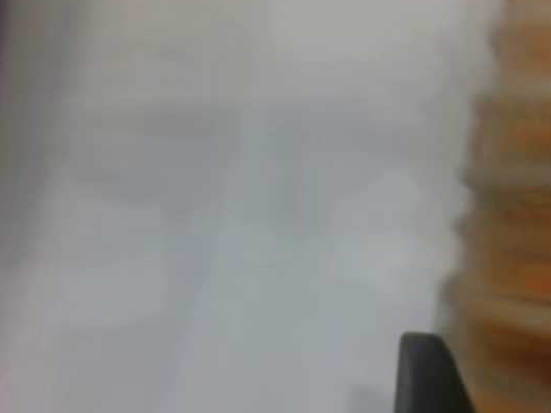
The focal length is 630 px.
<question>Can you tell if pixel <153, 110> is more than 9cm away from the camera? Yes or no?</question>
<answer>yes</answer>
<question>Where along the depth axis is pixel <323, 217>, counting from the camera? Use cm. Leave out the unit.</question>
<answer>20.6</answer>
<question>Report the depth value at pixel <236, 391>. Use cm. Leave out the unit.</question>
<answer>20.9</answer>
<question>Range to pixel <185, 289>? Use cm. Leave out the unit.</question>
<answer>21.7</answer>
